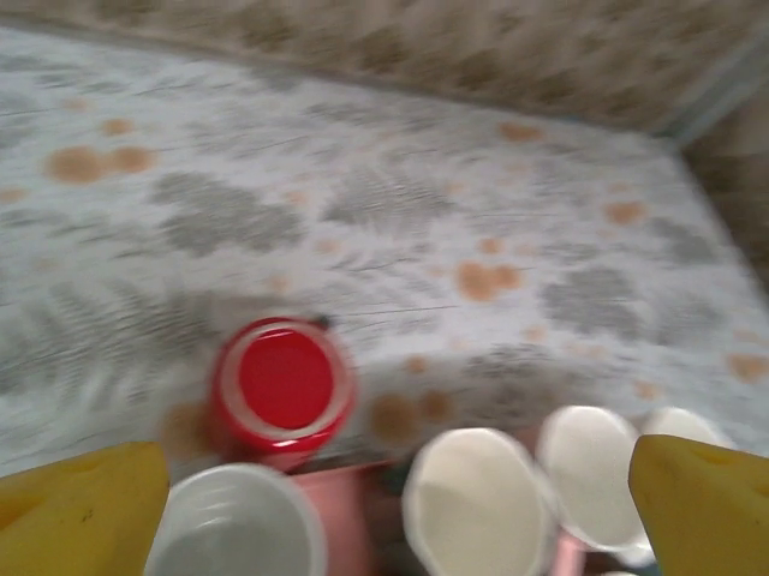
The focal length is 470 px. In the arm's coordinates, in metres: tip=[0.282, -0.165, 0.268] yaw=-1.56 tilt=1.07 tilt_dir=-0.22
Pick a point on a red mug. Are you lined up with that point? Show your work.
Red mug: pixel (284, 378)
Where the gripper would land, going straight down: (250, 545)
Offset right in the picture ≈ 0.000 m
Offset up in the picture ≈ 0.080 m
Picture right, in the arm's axes = (cos(yaw), sin(yaw)) = (cos(-1.56), sin(-1.56)) = (0.011, -1.000)
Picture up, in the arm's axes = (-sin(yaw), cos(yaw)) = (1.000, 0.011)
Move = offset right · picture right + offset up · picture up = 0.000 · (0.011, -1.000) + 0.080 · (1.000, 0.011) = (0.080, 0.001) m
New position = tip + move = (0.282, -0.165) + (0.080, 0.001) = (0.362, -0.164) m
Distance to move = √(0.080² + 0.001²) = 0.080 m
Lined up (within 0.02 m)? 0.080 ≥ 0.02, so no
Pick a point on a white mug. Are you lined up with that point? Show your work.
White mug: pixel (478, 519)
Where the gripper would land, going straight down: (250, 545)
Offset right in the picture ≈ 0.121 m
Offset up in the picture ≈ 0.011 m
Picture right, in the arm's axes = (cos(yaw), sin(yaw)) = (cos(-1.56), sin(-1.56)) = (0.011, -1.000)
Picture up, in the arm's axes = (-sin(yaw), cos(yaw)) = (1.000, 0.011)
Move = offset right · picture right + offset up · picture up = 0.121 · (0.011, -1.000) + 0.011 · (1.000, 0.011) = (0.012, -0.121) m
New position = tip + move = (0.282, -0.165) + (0.012, -0.121) = (0.294, -0.286) m
Distance to move = √(0.012² + (-0.121)²) = 0.122 m
Lined up (within 0.02 m)? 0.122 ≥ 0.02, so no
